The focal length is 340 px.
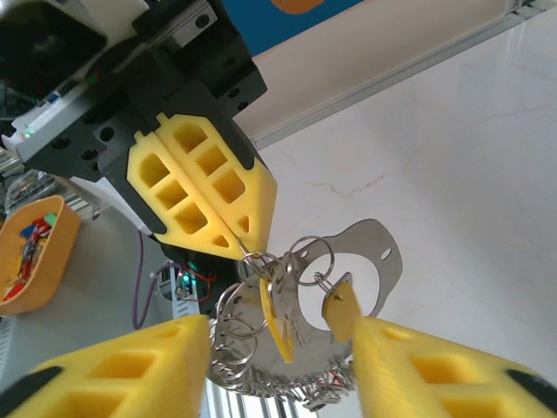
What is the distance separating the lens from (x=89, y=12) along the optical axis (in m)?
0.100

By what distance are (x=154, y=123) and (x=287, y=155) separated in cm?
54.0

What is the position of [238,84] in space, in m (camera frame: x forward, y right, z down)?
(0.167, -0.019, -0.061)

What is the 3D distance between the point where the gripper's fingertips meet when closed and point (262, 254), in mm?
45

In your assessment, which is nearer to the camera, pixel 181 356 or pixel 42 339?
pixel 181 356

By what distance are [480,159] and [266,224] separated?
490 millimetres

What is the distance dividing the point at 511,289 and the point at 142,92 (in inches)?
17.48

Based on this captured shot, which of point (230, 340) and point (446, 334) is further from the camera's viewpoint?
point (446, 334)

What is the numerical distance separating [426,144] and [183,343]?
571 millimetres

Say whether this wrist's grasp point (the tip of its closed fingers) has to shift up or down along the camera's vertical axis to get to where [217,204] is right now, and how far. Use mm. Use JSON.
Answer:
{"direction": "up", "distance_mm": 35}

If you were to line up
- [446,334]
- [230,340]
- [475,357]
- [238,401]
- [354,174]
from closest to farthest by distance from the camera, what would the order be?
[475,357] < [230,340] < [446,334] < [238,401] < [354,174]

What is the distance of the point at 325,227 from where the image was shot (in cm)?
53.4

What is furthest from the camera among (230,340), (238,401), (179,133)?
(238,401)

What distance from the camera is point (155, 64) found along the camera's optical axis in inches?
4.96

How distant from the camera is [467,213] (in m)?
0.468

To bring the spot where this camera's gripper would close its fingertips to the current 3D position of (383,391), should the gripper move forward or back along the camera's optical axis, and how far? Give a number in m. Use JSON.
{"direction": "back", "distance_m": 0.026}

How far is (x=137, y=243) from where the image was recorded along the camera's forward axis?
2.157 feet

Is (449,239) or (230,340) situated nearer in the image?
(230,340)

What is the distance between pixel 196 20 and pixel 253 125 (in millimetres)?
643

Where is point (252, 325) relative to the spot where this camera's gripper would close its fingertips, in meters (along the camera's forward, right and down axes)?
(0.055, -0.012, 0.017)

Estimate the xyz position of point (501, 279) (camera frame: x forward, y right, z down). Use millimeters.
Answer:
(406, 270, 85)

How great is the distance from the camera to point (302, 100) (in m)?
0.764

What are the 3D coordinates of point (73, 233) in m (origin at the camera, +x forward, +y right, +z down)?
(0.724, -0.433, 0.053)

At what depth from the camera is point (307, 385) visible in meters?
0.172

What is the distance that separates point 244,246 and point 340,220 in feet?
1.358

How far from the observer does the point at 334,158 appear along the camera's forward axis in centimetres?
61.1

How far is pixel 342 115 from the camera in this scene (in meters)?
0.670
